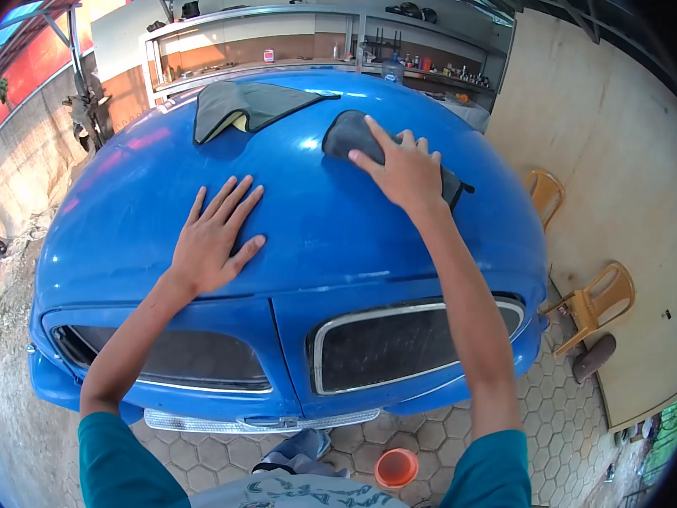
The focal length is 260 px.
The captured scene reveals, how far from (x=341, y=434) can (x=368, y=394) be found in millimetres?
846

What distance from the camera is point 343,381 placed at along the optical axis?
549mm

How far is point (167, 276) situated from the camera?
271 millimetres

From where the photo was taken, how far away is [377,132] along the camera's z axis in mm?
355

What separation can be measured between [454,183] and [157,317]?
0.46 meters

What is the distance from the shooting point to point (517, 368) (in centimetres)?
95.7

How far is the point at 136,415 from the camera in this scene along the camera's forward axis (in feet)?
3.18

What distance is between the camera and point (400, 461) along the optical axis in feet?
3.29

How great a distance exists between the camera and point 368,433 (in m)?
1.22

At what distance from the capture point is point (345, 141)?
35.9cm

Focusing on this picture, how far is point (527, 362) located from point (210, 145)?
1.51 metres

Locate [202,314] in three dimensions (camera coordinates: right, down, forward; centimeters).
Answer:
(-19.1, 8.4, 32.4)

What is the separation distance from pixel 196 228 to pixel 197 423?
124.0 centimetres

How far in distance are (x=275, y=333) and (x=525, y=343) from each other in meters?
1.18

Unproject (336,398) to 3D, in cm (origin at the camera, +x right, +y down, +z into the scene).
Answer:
(-0.2, 37.6, 60.5)

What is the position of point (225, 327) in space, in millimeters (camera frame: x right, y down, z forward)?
(-165, 107, 346)

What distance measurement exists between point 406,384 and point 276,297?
1.762ft

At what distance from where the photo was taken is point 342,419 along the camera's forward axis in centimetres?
109.5
